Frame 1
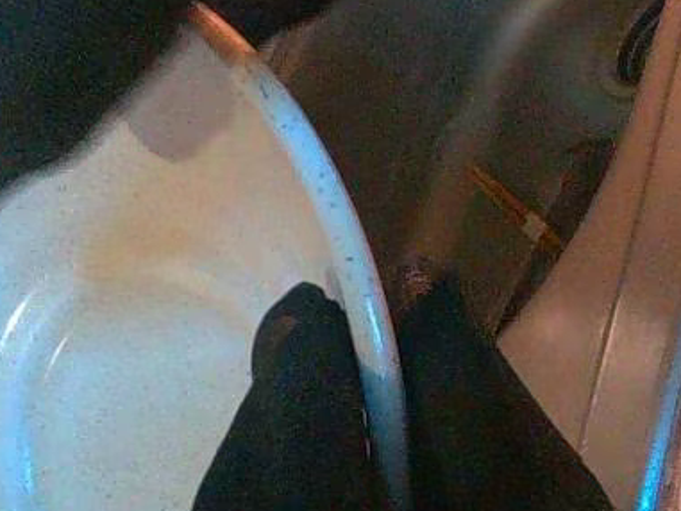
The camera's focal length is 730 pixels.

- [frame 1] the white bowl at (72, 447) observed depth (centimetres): 15.1
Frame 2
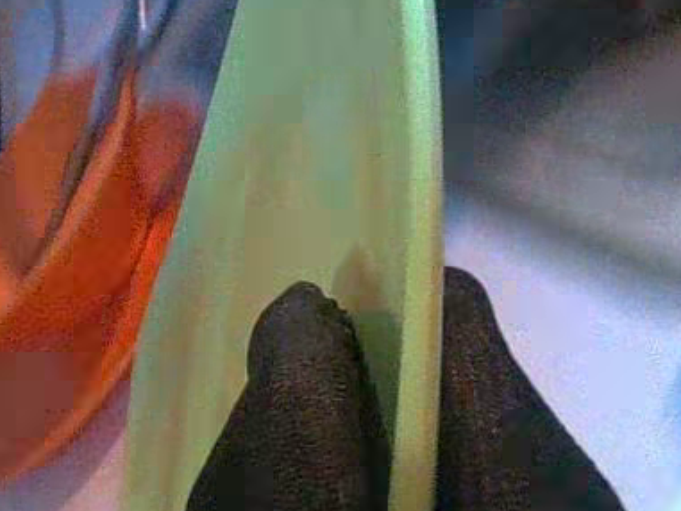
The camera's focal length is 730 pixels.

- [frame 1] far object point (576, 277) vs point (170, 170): point (576, 277)
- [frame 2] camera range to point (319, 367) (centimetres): 7.1
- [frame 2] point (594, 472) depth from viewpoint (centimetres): 6.4
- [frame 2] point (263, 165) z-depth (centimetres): 15.4
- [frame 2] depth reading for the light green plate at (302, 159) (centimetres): 13.3
